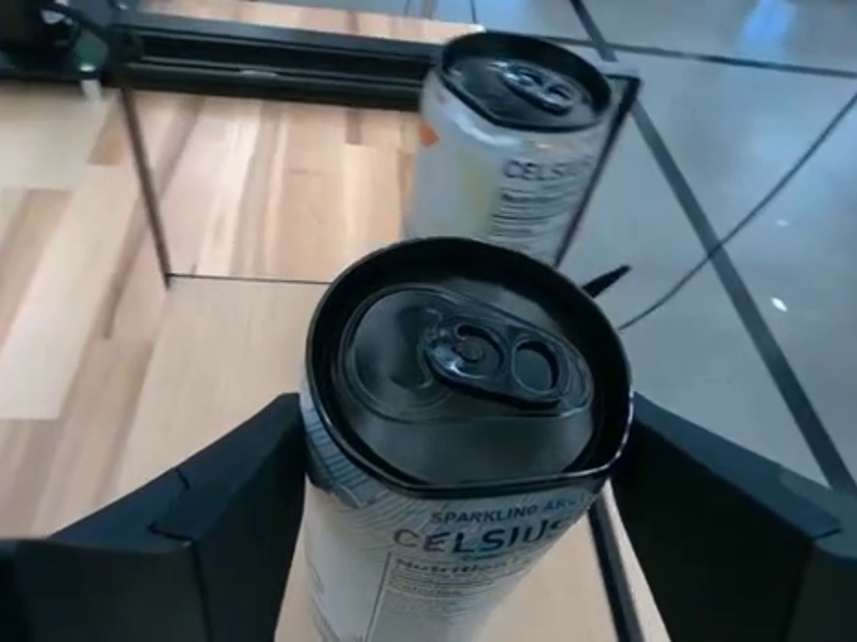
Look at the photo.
> depth of the can at (465, 421)
Use inches. Format: JSON
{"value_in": 3.8}
